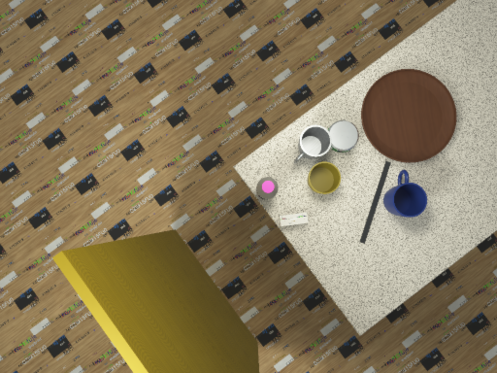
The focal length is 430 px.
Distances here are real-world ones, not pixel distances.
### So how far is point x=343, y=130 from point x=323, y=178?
13.8 cm.

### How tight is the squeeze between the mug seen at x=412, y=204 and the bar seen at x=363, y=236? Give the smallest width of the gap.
1.1 cm.

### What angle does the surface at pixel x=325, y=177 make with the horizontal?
1 degree.

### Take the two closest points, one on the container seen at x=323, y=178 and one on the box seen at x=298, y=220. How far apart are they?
5.8 cm.

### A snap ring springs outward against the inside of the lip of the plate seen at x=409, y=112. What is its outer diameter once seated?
25.3 cm.

